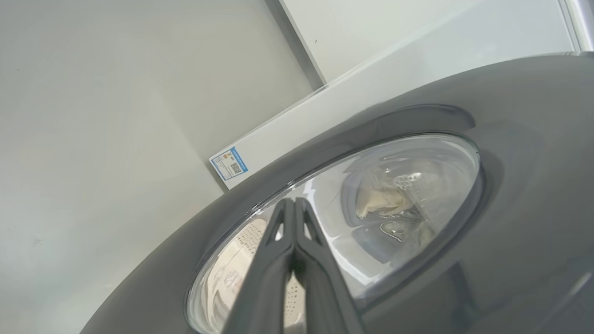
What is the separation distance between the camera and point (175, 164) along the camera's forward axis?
2.276 ft

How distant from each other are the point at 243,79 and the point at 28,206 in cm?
66.7

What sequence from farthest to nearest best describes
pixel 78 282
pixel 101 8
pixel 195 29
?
pixel 195 29 > pixel 101 8 > pixel 78 282

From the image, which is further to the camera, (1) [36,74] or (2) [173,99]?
(2) [173,99]

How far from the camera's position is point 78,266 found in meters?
0.498

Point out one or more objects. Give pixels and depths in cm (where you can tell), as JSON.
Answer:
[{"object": "door", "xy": [527, 194]}, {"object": "blue sticker", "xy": [229, 163], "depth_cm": 69.0}]

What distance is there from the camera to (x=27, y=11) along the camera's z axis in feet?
1.817

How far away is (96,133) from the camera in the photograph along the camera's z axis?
1.929ft

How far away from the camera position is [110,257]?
539mm

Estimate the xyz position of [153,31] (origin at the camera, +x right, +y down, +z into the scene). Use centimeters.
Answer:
(-40.1, -37.9, 76.3)

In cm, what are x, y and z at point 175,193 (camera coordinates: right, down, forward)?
(-29.3, 6.5, 67.0)

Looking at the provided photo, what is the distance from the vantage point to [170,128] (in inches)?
28.05

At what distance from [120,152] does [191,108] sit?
0.763ft

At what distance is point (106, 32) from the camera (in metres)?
0.668

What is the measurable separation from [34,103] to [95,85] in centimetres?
12.7

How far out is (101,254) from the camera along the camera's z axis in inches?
20.86

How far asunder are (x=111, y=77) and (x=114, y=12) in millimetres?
197

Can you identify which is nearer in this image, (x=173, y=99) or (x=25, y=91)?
(x=25, y=91)
